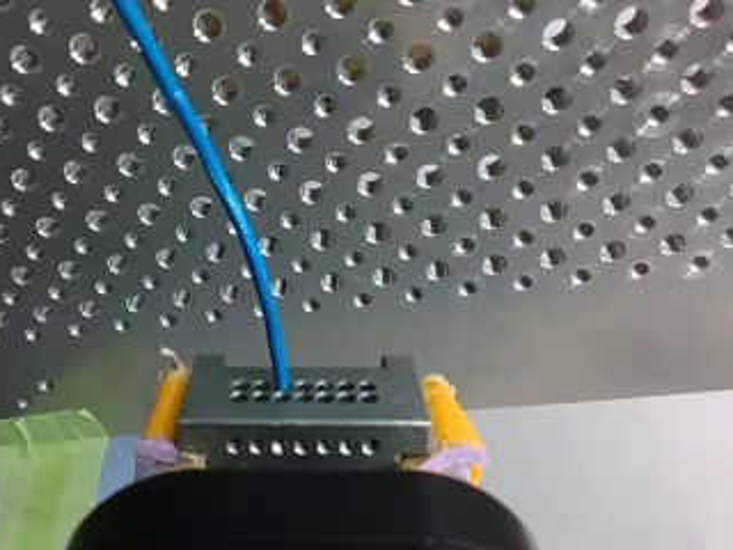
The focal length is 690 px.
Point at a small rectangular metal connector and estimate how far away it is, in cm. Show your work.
Position in the image: (349, 422)
Edges: (184, 411), (427, 414)
Span in pixels = √((427 - 184)² + (414 - 411)²) = 243 px
True span ≈ 4.3 cm
Depth = focal length × true span / span in pixels = 690 × 4.3 / 243 = 12.2 cm
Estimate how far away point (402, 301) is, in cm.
26.7
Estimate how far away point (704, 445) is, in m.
0.311
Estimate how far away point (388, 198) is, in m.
0.238
